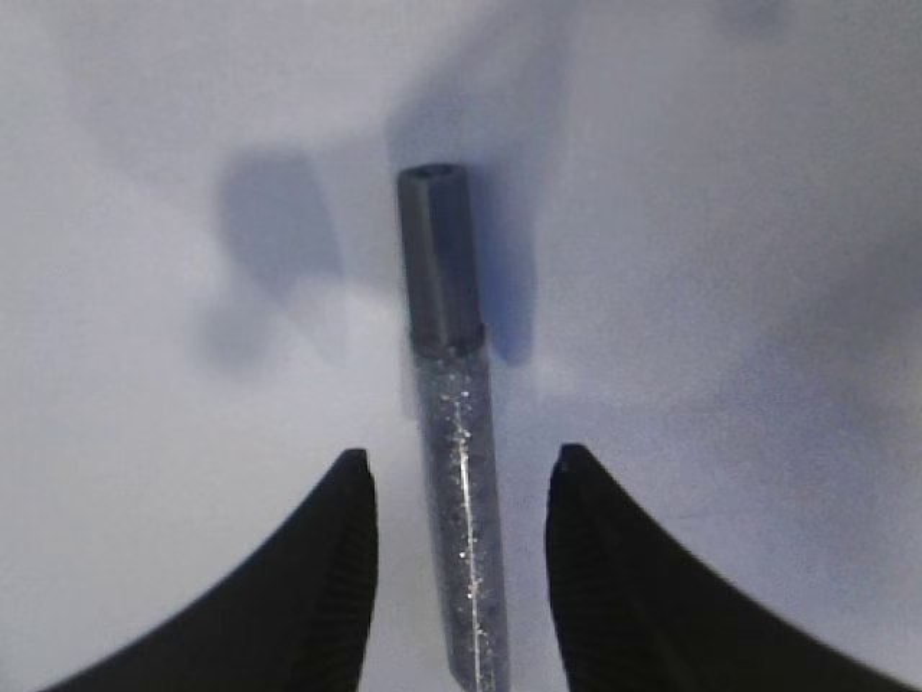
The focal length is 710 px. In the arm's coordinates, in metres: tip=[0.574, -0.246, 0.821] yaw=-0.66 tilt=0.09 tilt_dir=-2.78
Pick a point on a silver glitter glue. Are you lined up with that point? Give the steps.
Silver glitter glue: at (448, 362)
Where the gripper would land: (459, 420)
Gap right in the image ≈ -0.002 m
Gap up in the image ≈ 0.012 m
Image right, in the arm's axes = (cos(yaw), sin(yaw)) = (cos(-0.66), sin(-0.66)) = (0.790, -0.613)
Image up, in the arm's axes = (-sin(yaw), cos(yaw)) = (0.613, 0.790)
Move = gap right × image right + gap up × image up = -0.002 × (0.790, -0.613) + 0.012 × (0.613, 0.790) = (0.006, 0.011) m
Target = tip + move = (0.574, -0.246) + (0.006, 0.011) = (0.580, -0.235) m
Length of the move = √(0.006² + 0.011²) = 0.013 m
Lined up (within 0.02 m)? 0.013 < 0.02, so yes
